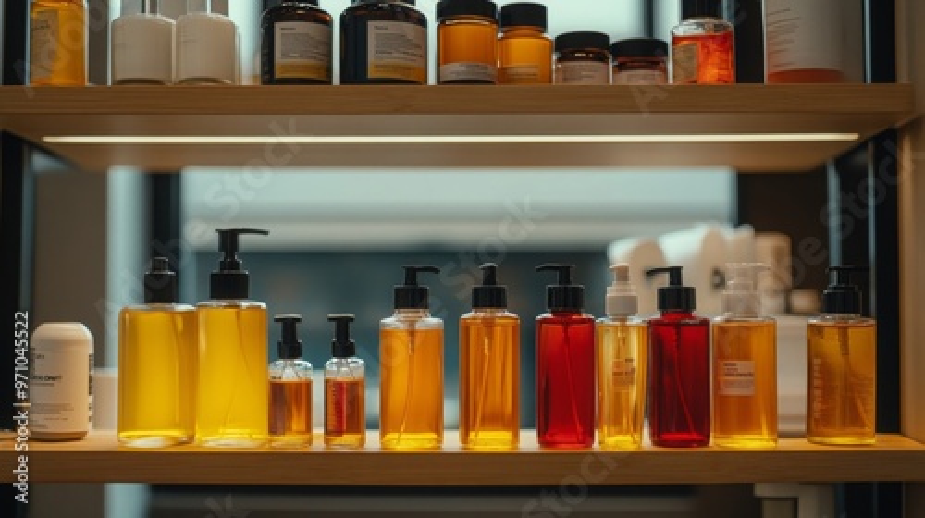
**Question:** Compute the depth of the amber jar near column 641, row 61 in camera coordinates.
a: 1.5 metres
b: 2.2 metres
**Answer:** a

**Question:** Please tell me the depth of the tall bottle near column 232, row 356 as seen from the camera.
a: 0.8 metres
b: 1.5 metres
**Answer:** b

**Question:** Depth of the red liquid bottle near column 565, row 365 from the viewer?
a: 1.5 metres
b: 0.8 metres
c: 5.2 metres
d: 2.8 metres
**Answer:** a

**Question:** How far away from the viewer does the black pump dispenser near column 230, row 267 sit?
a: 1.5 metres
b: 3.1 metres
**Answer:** a

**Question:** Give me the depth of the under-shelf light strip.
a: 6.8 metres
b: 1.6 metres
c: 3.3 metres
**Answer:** b

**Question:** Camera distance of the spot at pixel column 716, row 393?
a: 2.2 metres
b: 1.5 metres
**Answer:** b

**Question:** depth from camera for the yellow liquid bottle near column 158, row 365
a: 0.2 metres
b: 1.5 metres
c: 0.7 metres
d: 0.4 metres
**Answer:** b

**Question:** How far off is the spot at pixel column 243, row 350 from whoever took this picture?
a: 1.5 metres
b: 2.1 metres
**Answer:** a

